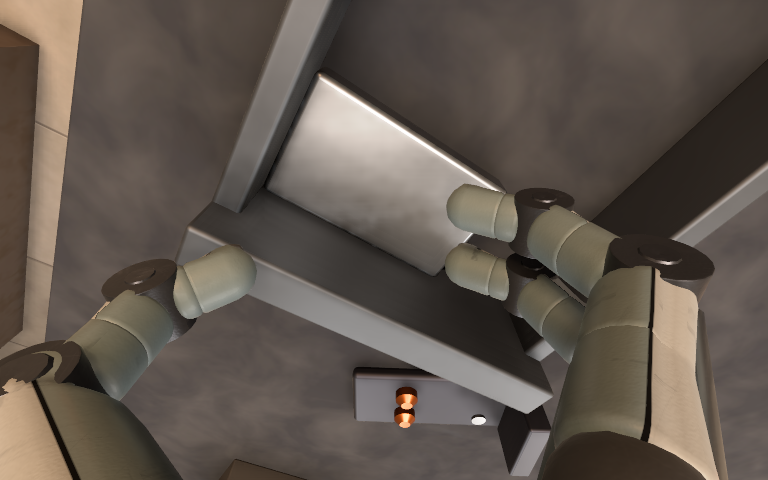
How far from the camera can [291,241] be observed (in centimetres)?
14.4

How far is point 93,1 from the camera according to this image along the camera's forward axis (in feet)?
0.45

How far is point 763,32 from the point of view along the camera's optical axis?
138 millimetres

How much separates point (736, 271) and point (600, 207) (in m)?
0.10

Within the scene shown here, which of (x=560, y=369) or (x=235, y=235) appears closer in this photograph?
(x=235, y=235)

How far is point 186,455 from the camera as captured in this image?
1.083ft

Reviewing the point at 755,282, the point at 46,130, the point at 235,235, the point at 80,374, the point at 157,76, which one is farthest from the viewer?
the point at 46,130

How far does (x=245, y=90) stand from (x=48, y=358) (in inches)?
4.88

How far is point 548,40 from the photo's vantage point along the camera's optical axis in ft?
0.46

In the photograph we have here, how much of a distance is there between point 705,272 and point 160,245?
0.23m

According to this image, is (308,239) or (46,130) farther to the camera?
(46,130)

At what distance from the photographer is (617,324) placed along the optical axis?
0.184ft

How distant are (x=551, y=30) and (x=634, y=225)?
9.4cm

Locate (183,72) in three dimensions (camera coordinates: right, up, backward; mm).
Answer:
(-87, 73, -150)

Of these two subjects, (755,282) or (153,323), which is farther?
(755,282)

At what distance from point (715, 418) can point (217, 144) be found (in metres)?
0.19

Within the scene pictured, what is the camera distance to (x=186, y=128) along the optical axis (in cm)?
16.3

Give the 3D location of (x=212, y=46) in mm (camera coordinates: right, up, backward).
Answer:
(-72, 81, -144)

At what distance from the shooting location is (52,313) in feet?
0.76

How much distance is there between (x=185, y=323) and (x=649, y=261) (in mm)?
117

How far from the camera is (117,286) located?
0.09 metres

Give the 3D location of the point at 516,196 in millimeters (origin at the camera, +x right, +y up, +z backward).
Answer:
(39, 13, -101)

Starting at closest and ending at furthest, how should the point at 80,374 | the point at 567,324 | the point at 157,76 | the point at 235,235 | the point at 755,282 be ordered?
the point at 80,374 → the point at 567,324 → the point at 235,235 → the point at 157,76 → the point at 755,282
